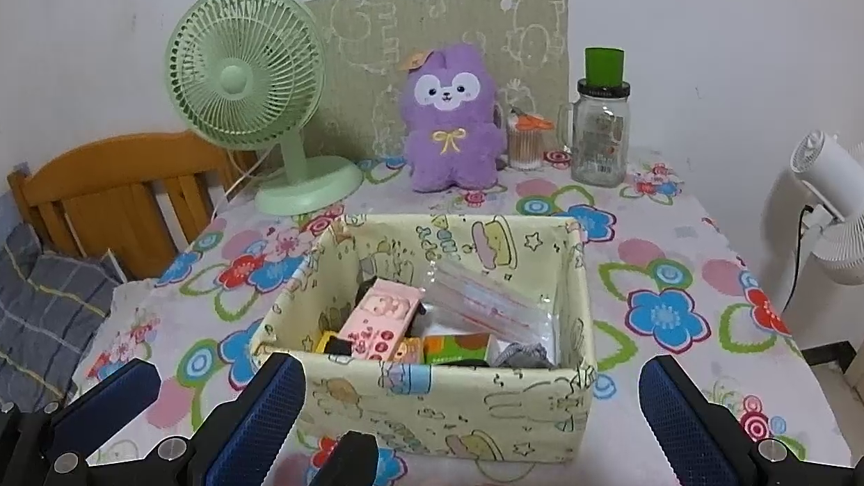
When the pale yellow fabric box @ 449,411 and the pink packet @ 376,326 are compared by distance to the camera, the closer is the pale yellow fabric box.
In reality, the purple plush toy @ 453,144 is 12 cm wide.
